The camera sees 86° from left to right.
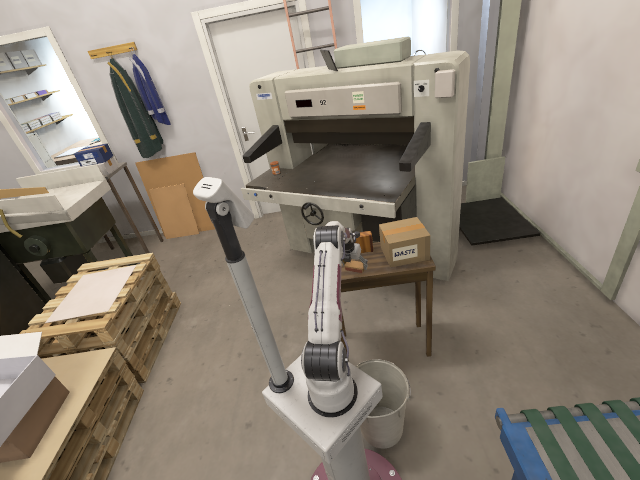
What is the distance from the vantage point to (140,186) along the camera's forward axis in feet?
13.01

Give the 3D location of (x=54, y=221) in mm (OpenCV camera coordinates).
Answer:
(-2121, -148, 2723)

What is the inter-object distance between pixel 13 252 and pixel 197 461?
8.165 feet

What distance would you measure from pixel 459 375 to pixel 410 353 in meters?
0.32

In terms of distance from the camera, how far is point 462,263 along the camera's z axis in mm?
2891

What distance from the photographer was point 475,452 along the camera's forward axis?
1.70 metres

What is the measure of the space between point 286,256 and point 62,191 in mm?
2114

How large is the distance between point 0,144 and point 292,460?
4.38 metres

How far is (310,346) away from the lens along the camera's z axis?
101.4 cm

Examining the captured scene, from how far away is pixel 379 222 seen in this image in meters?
2.37

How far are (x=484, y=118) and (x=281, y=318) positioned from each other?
2586 mm

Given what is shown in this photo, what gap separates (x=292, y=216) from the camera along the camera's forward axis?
3.21 m

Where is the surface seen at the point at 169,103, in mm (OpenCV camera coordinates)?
(-1537, -1394, 3480)

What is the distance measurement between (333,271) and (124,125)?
3.51 m

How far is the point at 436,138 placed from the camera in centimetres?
216.1

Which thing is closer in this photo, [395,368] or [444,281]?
[395,368]

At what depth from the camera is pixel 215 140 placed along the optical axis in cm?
369.4

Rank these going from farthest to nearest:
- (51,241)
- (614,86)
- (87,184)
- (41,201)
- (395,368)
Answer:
1. (87,184)
2. (51,241)
3. (41,201)
4. (614,86)
5. (395,368)

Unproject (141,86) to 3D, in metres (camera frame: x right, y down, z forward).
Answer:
(-1.715, -1.475, 3.274)

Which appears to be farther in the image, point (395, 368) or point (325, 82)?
point (325, 82)

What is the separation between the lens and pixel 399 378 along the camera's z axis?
69.08 inches

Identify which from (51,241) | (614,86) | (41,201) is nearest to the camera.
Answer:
(614,86)
